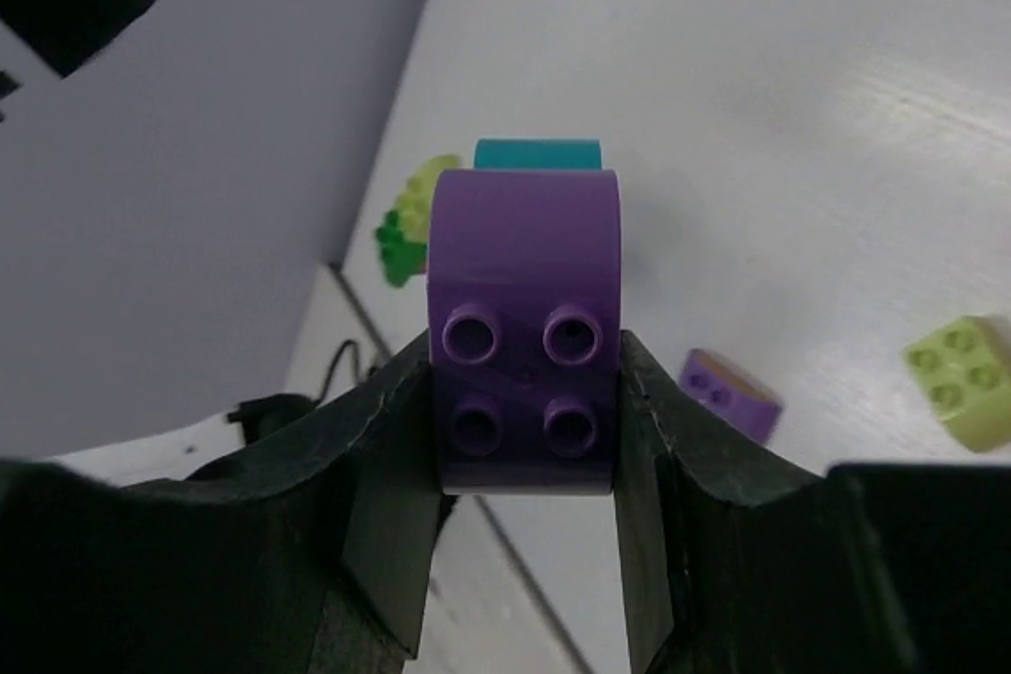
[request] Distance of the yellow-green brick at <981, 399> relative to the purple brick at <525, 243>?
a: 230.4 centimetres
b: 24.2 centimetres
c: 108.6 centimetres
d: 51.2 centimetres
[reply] b
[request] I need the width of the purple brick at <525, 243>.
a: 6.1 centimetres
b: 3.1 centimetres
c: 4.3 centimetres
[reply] b
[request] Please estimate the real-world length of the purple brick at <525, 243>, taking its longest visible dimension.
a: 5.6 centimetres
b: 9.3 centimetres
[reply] a
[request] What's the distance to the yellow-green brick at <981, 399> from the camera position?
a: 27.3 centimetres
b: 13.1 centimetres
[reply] a
